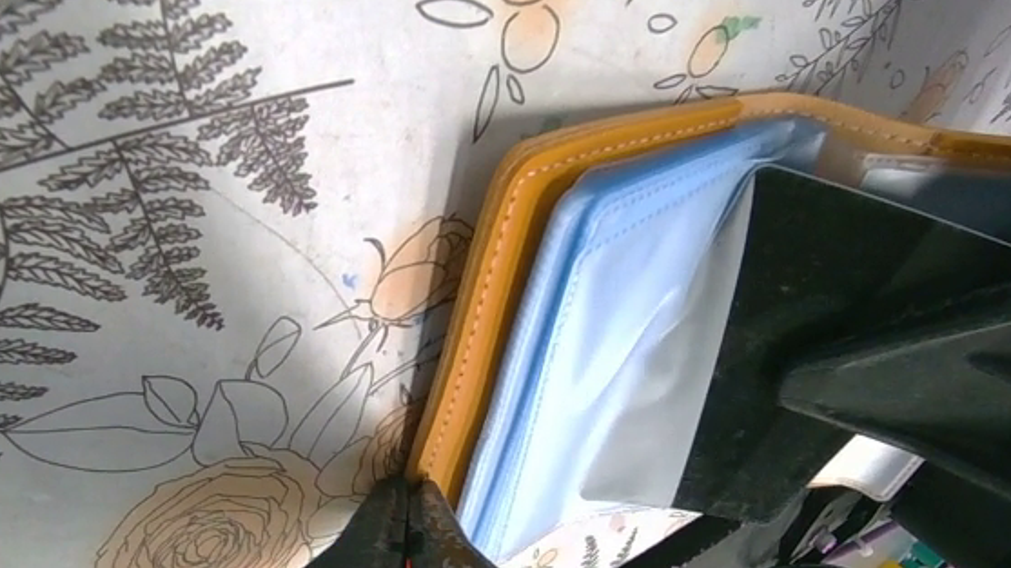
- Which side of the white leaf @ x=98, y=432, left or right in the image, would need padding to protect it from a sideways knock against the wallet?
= right
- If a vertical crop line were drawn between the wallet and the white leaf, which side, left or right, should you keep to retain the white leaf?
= left
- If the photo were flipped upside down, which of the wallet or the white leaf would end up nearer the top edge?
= the white leaf
